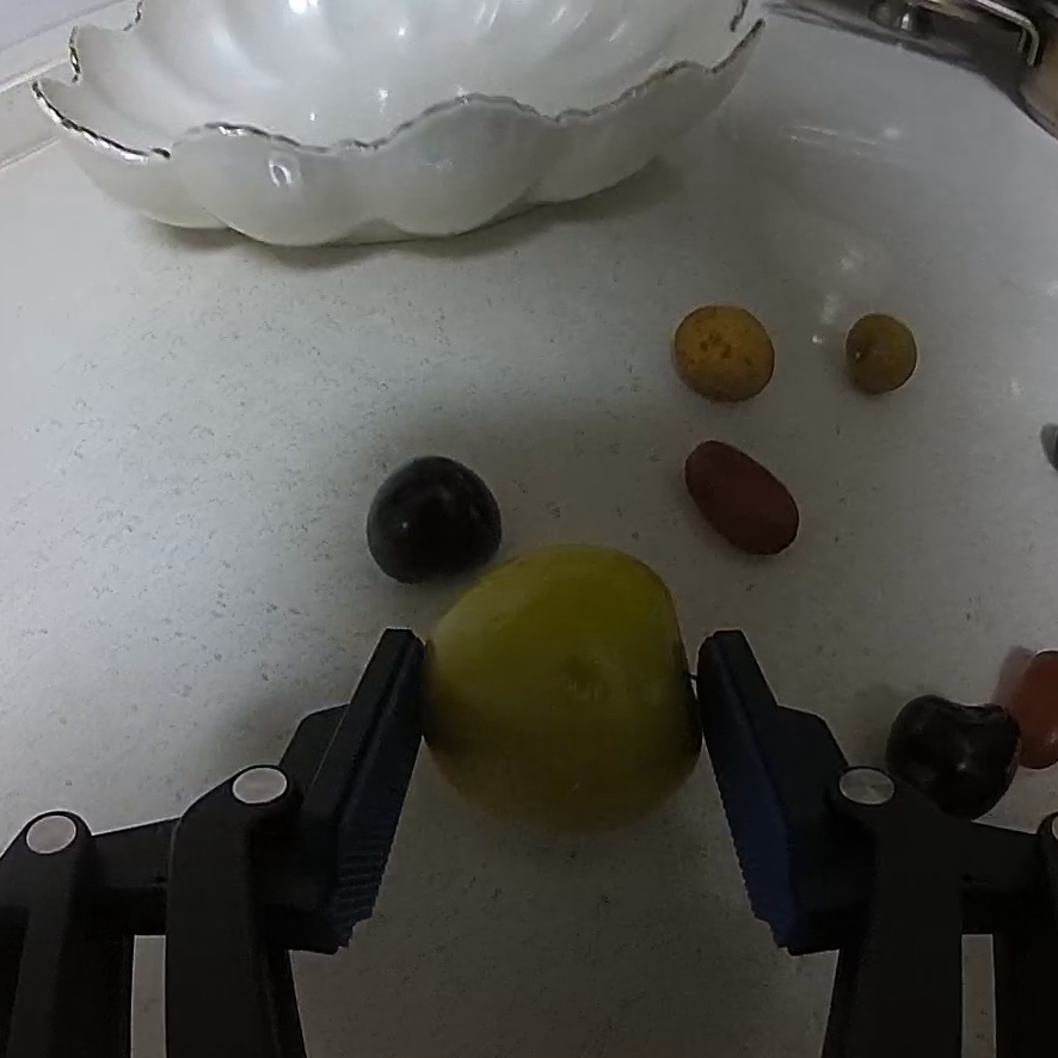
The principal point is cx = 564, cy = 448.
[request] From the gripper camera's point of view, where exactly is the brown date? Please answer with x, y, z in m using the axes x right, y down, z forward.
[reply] [0.041, 0.008, 0.166]
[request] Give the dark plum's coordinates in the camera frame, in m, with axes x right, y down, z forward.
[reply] [-0.027, 0.012, 0.150]
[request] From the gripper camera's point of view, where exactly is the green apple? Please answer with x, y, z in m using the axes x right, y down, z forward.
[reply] [0.000, 0.031, 0.095]
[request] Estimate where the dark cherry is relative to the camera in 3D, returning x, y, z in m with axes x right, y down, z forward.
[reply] [0.074, 0.056, 0.118]
